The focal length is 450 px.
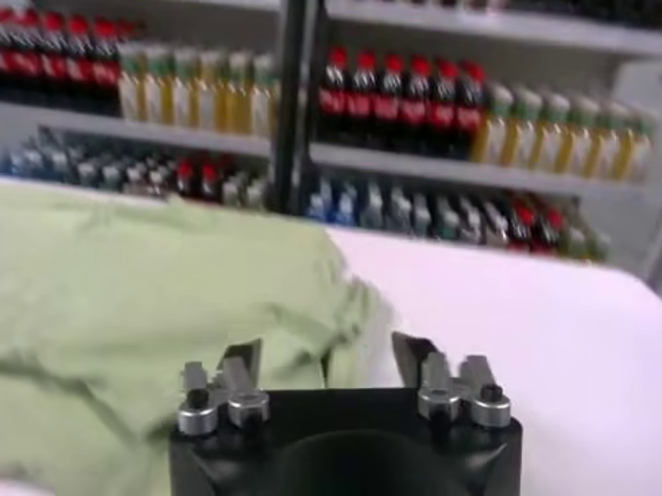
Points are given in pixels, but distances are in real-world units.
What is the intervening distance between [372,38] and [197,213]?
42.27 inches

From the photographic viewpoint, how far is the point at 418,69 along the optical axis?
3.753 ft

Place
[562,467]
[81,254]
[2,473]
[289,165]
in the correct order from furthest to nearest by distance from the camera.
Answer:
1. [289,165]
2. [81,254]
3. [562,467]
4. [2,473]

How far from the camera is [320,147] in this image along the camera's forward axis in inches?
45.88

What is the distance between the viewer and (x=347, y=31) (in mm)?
1333

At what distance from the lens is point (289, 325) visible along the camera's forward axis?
0.320m

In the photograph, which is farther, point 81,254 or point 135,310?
point 81,254

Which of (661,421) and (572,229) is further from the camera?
(572,229)

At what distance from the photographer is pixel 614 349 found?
1.218 feet

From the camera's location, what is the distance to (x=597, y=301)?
44.5cm

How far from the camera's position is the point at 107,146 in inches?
56.89

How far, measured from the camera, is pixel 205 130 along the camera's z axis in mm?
1201

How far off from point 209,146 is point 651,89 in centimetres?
119.6

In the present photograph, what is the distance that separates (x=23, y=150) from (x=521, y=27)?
4.685 feet

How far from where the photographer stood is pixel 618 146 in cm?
114.9

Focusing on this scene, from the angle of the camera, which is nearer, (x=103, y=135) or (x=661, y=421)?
(x=661, y=421)

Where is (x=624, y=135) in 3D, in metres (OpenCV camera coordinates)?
(0.740, -0.283, 1.142)

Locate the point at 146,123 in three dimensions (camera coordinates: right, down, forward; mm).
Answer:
(-503, -339, 1203)

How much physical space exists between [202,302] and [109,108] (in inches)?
42.77

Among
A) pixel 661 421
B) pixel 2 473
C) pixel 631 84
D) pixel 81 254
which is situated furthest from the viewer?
pixel 631 84

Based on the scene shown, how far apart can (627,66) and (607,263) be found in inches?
23.08

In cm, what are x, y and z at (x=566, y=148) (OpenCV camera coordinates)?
(60.4, -25.4, 116.0)

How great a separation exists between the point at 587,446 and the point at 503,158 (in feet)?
3.351
